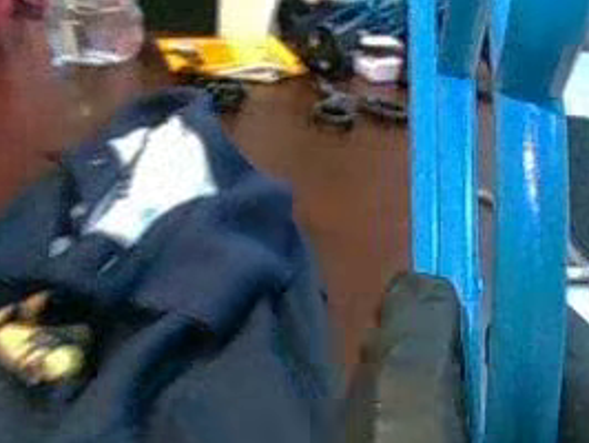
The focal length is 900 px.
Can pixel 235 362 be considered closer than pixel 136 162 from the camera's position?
Yes

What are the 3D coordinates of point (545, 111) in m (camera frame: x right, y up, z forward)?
(0.020, 0.009, 0.069)

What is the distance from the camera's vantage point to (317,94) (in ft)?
2.509

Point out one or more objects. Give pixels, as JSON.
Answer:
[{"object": "blue hanger", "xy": [525, 23]}]

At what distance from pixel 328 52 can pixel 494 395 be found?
772 millimetres

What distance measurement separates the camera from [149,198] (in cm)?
46.4

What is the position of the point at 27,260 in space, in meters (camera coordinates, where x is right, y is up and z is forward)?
(-0.115, -0.016, 0.403)

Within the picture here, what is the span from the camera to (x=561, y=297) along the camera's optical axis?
0.066 meters

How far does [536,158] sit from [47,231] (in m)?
0.387

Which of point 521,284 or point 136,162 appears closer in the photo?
point 521,284

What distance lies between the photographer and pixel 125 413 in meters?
0.317

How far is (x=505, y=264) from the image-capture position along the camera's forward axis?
0.215 feet

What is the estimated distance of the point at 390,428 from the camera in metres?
0.070

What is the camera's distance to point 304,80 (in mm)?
793

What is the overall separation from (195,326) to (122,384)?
0.042m

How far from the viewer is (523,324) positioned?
6.5 cm

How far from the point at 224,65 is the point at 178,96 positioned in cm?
19.4

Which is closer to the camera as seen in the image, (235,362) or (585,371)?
(585,371)
